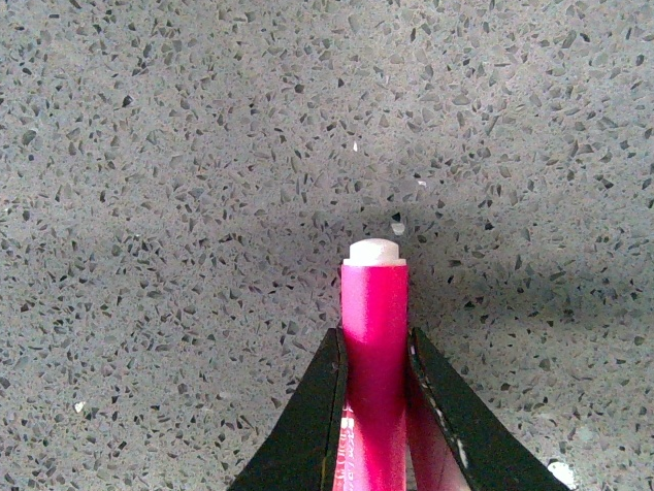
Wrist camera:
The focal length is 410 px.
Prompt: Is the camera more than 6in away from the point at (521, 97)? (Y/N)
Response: N

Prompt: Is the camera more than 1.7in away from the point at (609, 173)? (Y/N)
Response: Y

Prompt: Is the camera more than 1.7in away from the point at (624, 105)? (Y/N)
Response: Y

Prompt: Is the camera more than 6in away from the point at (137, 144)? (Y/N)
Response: N

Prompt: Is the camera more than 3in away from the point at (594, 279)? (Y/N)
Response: Y

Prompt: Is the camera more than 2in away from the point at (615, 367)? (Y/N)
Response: Y

